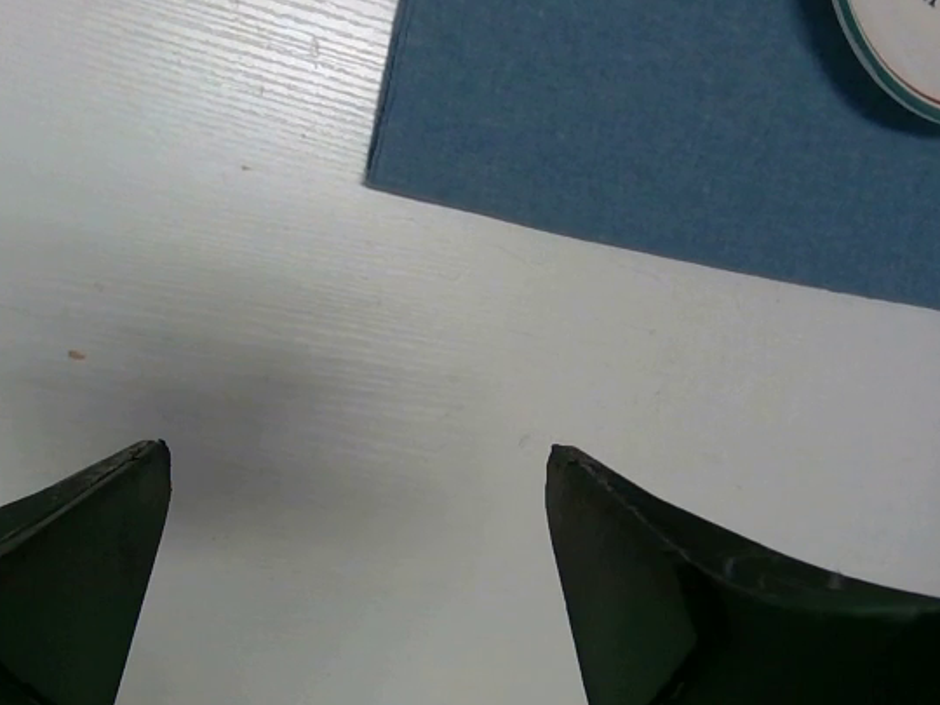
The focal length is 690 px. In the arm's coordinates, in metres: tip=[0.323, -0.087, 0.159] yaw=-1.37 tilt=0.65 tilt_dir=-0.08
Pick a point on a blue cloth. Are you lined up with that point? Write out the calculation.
Blue cloth: pixel (676, 107)
Where the gripper would land if lowered straight down: (295, 334)
Gap right in the image ~ 0.161 m
Gap up in the image ~ 0.094 m
Image right, in the arm's axes = (cos(yaw), sin(yaw)) = (cos(-1.37), sin(-1.37)) = (0.199, -0.980)
Image up, in the arm's axes = (-sin(yaw), cos(yaw)) = (0.980, 0.199)
Move = gap right * image right + gap up * image up = 0.161 * (0.199, -0.980) + 0.094 * (0.980, 0.199) = (0.124, -0.139) m
New position = tip + move = (0.323, -0.087) + (0.124, -0.139) = (0.447, -0.226) m
Length of the move = sqrt(0.124**2 + (-0.139)**2) = 0.186 m
Lined up (within 0.02 m)? 0.186 >= 0.02, so no
